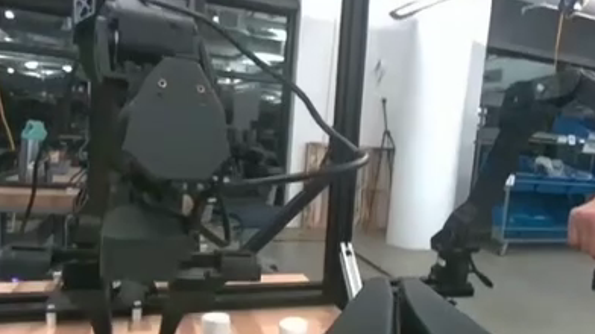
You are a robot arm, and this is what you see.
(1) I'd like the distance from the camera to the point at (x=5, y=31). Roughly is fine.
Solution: It's about 384cm away.
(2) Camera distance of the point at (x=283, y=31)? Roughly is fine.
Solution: Somewhere near 468cm.
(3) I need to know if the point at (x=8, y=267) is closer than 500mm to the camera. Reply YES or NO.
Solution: YES
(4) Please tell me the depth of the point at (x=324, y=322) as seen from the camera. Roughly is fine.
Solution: 72cm from the camera.
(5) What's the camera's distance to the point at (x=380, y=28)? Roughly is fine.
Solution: The depth is 427cm.
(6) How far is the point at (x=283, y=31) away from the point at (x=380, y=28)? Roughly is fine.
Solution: Roughly 93cm in a straight line.
